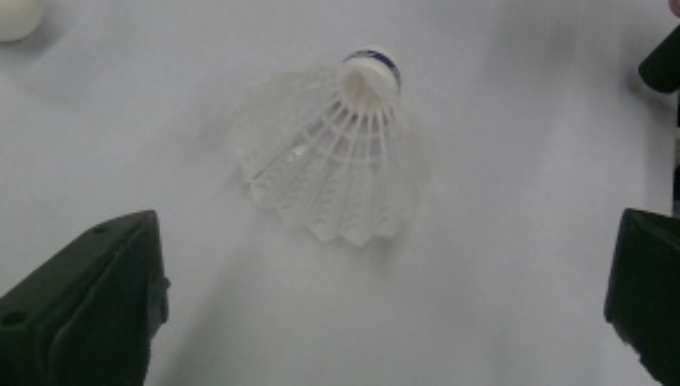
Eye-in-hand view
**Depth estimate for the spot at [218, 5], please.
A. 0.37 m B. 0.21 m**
B

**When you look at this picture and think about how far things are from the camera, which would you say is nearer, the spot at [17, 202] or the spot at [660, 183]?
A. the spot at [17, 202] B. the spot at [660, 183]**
A

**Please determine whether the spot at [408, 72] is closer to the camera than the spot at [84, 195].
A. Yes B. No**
B

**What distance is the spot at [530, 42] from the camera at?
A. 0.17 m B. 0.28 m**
B

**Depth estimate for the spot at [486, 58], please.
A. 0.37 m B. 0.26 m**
B

